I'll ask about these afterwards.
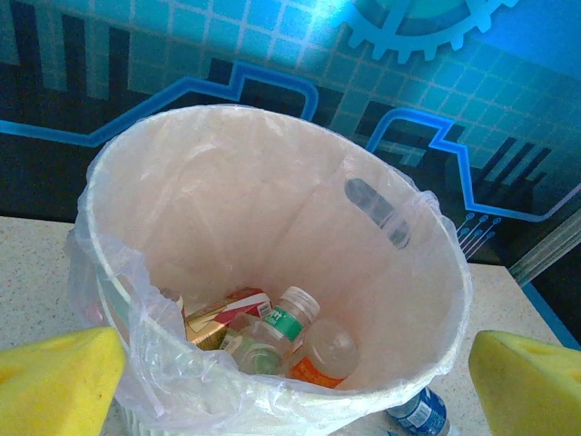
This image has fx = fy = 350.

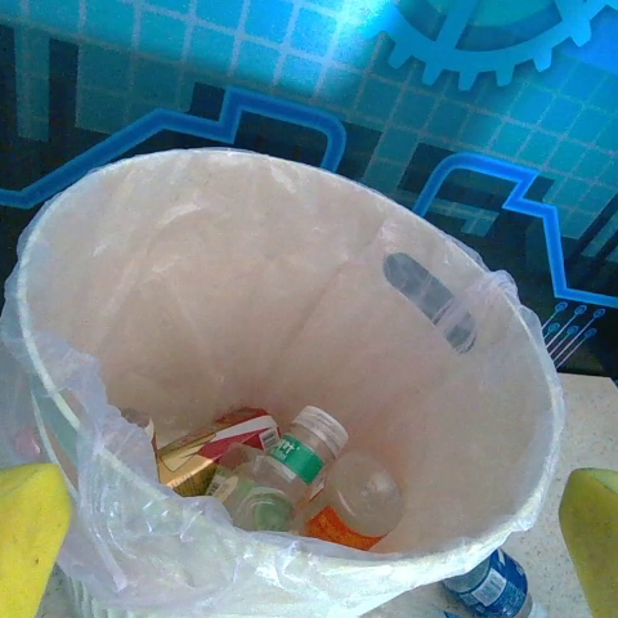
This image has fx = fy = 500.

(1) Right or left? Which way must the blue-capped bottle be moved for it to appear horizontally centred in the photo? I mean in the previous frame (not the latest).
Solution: Left
